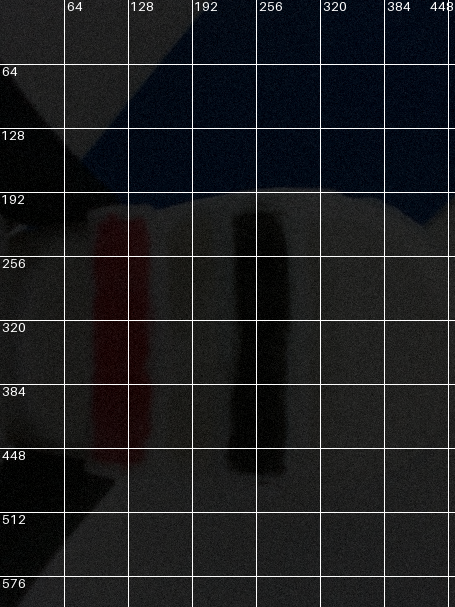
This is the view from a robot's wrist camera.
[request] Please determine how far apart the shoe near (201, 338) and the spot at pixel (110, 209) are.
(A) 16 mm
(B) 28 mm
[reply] B
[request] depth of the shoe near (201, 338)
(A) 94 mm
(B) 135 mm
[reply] A
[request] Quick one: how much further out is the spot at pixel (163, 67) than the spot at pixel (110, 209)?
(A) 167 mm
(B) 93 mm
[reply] B
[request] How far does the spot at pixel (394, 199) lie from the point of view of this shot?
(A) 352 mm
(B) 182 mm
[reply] B
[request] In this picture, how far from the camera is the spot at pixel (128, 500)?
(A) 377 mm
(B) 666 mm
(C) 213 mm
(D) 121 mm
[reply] C
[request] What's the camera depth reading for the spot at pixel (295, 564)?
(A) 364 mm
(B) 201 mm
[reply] B
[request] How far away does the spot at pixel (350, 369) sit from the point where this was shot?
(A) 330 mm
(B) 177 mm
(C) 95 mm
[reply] C
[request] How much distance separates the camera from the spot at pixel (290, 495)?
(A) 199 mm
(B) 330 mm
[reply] A
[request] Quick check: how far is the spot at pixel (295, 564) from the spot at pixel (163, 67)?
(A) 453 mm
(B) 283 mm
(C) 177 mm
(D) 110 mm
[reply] C
